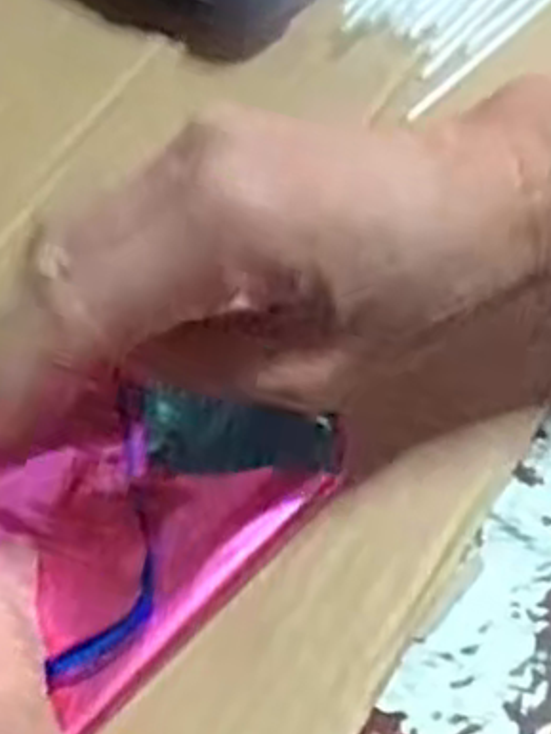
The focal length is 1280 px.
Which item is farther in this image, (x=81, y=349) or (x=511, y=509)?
(x=511, y=509)

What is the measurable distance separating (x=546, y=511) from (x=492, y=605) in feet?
0.105

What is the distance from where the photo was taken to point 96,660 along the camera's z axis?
0.343m

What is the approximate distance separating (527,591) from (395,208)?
11.9 centimetres

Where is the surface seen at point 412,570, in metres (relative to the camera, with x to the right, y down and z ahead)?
(0.038, 0.055, 0.352)

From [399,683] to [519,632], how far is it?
3.5 cm

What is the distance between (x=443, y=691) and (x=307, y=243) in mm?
129

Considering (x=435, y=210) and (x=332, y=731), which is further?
(x=332, y=731)

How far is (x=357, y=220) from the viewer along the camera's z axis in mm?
289

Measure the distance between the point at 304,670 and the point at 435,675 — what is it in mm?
34

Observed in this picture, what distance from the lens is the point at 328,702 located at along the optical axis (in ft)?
1.101

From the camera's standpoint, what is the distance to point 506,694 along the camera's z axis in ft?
1.100

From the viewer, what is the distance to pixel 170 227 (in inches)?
11.13

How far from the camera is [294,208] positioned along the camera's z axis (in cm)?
28.3

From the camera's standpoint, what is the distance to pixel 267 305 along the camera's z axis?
30.8 cm

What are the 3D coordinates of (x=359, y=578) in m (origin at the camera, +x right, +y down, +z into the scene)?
(0.023, 0.057, 0.350)

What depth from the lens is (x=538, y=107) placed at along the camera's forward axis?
0.314 m

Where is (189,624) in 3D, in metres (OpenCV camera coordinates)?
(-0.022, 0.068, 0.348)

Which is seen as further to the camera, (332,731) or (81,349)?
(332,731)

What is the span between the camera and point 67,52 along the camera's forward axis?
0.460 meters
